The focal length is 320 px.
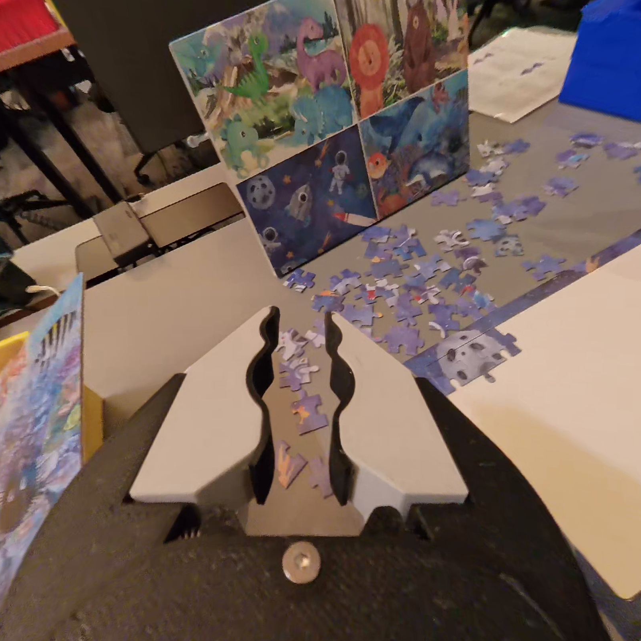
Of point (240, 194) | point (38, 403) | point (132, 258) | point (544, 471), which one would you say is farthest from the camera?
point (132, 258)

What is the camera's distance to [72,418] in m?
0.155

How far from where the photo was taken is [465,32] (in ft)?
1.236

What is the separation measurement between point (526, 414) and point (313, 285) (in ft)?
0.789

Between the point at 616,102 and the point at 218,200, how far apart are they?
1.856ft

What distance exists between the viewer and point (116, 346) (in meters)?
0.364

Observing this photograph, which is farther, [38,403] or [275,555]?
[38,403]

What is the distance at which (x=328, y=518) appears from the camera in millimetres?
233

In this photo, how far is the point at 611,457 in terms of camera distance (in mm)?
235

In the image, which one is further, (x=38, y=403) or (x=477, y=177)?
(x=477, y=177)

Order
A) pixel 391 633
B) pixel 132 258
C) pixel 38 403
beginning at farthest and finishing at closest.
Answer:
pixel 132 258
pixel 38 403
pixel 391 633

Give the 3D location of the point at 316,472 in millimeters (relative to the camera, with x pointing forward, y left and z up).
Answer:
(254, 4, -125)

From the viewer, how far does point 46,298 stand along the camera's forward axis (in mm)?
433

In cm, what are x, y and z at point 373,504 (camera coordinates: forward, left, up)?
(6.8, -1.1, -4.0)

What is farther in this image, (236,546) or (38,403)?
(38,403)

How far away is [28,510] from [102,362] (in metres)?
0.238

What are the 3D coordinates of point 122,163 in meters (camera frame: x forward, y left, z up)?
(2.224, 1.363, 1.065)

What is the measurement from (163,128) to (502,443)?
401mm

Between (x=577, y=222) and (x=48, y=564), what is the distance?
1.593ft

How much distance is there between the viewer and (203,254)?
44.0 centimetres

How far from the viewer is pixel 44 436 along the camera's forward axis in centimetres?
16.2

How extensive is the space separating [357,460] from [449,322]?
11.07 inches

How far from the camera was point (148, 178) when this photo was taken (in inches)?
79.30
